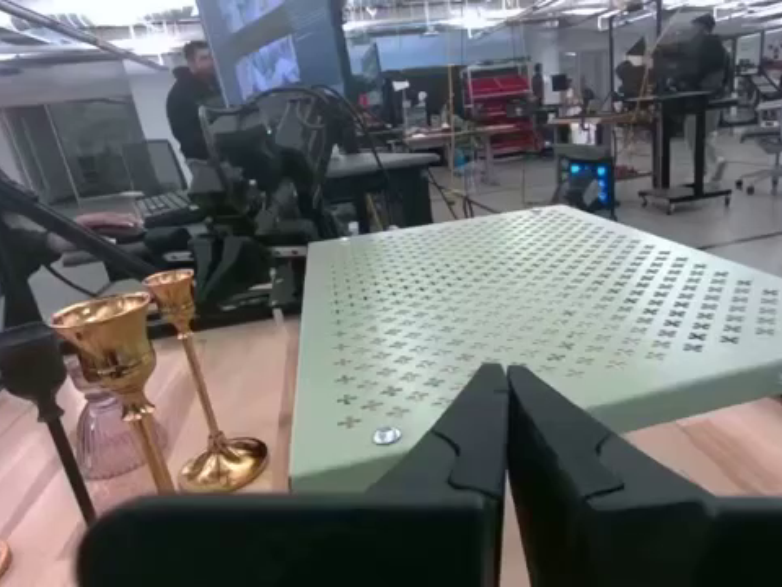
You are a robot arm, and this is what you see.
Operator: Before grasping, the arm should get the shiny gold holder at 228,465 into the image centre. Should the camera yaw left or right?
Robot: left
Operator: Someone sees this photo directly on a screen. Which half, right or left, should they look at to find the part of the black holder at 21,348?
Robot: left
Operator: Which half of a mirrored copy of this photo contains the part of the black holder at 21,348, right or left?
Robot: right
